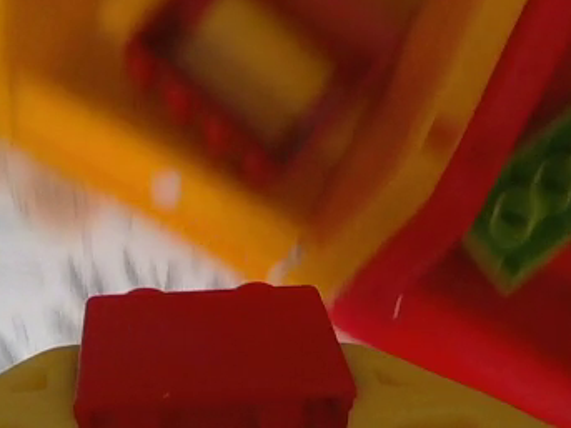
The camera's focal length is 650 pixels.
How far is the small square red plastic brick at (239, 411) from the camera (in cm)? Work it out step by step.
Physical size ≈ 3.0 cm
Endpoints: (75, 411), (348, 411)
Size in pixels = 348 - 75 = 273 px
Depth = focal length · physical size / size in pixels = 650 · 3.0 / 273 = 7.1 cm
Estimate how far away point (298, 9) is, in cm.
20.7
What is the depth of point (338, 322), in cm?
18.7
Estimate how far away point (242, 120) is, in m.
0.222
